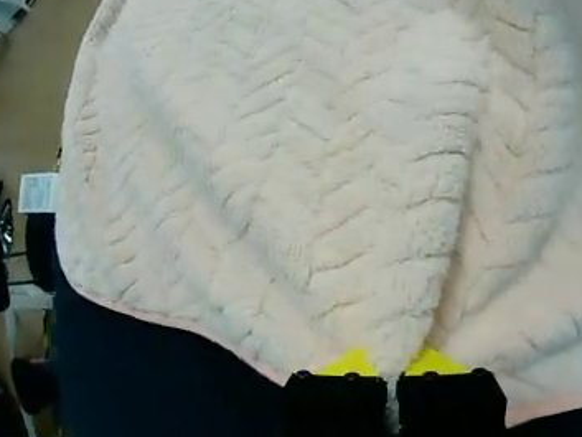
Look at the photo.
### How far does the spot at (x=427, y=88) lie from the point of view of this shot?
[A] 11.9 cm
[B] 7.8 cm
A

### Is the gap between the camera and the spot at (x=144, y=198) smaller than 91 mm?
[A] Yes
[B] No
B

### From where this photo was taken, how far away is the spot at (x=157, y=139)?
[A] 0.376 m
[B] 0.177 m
B

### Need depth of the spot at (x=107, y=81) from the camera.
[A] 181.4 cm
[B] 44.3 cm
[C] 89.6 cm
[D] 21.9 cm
D

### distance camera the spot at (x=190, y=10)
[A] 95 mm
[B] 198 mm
B

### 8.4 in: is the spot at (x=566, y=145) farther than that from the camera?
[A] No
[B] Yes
A

